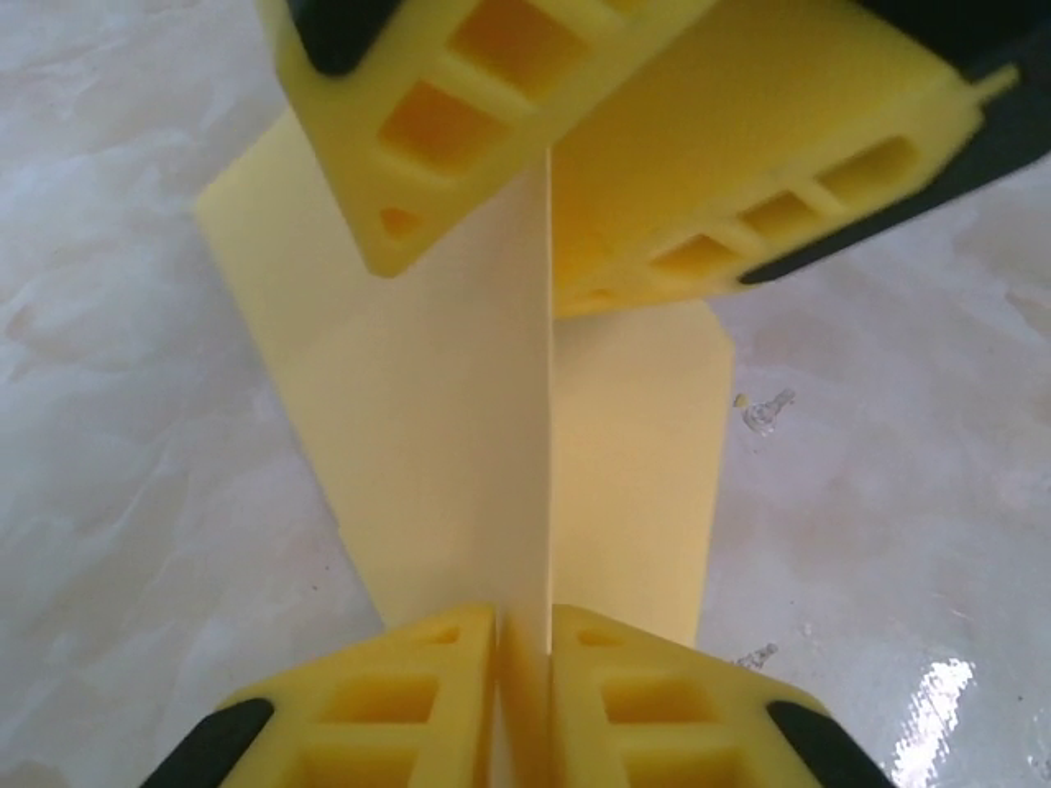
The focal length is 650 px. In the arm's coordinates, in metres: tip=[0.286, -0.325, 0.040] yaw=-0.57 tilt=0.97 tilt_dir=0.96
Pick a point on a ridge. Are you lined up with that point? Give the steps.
Ridge: pixel (427, 411)
Where the gripper would land, going straight down: (520, 635)
Gap right in the image ≈ -0.017 m
Gap up in the image ≈ 0.044 m
Image right, in the arm's axes = (cos(yaw), sin(yaw)) = (cos(-0.57), sin(-0.57)) = (0.842, -0.540)
Image up, in the arm's axes = (-sin(yaw), cos(yaw)) = (0.540, 0.842)
Move = gap right × image right + gap up × image up = -0.017 × (0.842, -0.540) + 0.044 × (0.540, 0.842) = (0.009, 0.046) m
Goal = tip + move = (0.286, -0.325) + (0.009, 0.046) = (0.295, -0.279) m
Length of the move = √(0.009² + 0.046²) = 0.047 m
Lined up (within 0.02 m)? 0.047 ≥ 0.02, so no
